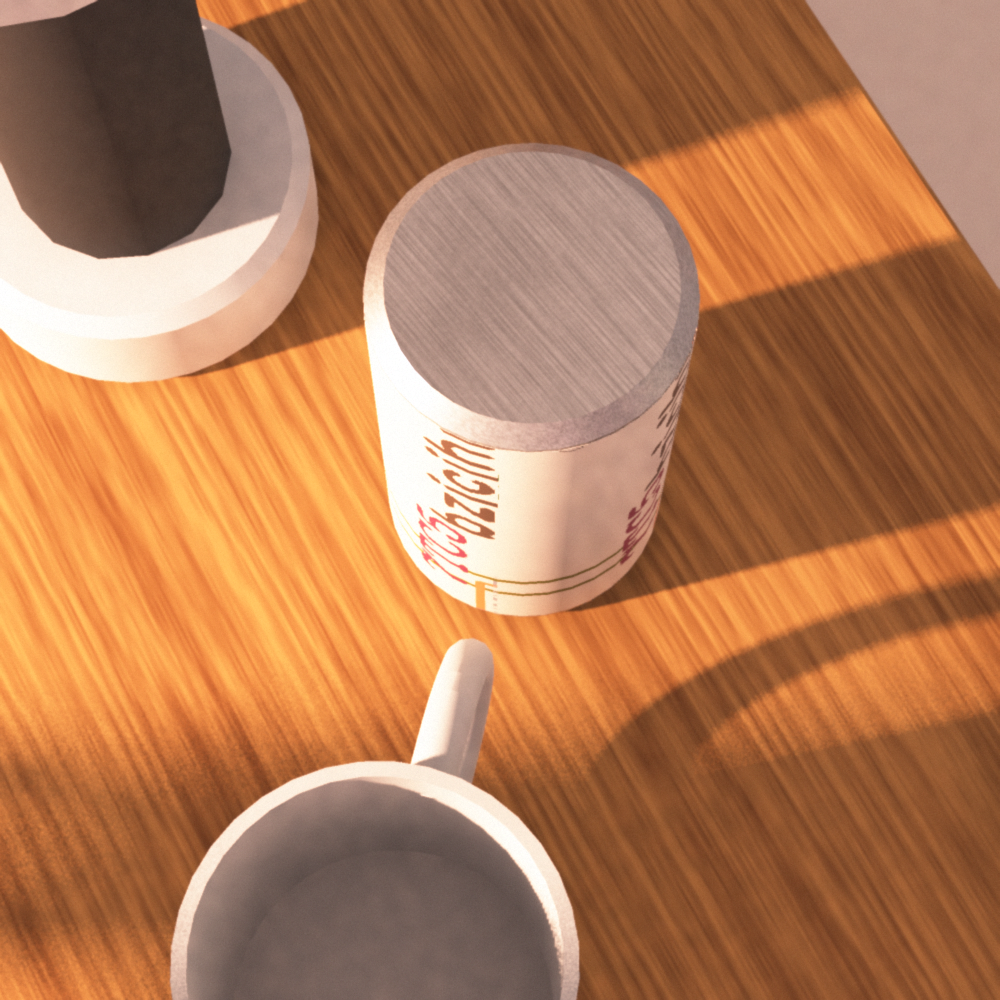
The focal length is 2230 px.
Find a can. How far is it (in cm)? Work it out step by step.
Pixel: (528, 371)
Endpoints: (368, 345), (678, 411)
Apparent span = √((678 − 368)² + (411 − 345)²) = 317 px
True span ≈ 6.6 cm
Distance = focal length × true span / apparent span = 2230 × 6.6 / 317 = 46.4 cm
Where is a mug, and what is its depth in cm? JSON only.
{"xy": [383, 880], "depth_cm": 51.3}
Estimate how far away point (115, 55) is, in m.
0.45
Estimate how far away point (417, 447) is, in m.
0.45
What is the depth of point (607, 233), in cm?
43.7
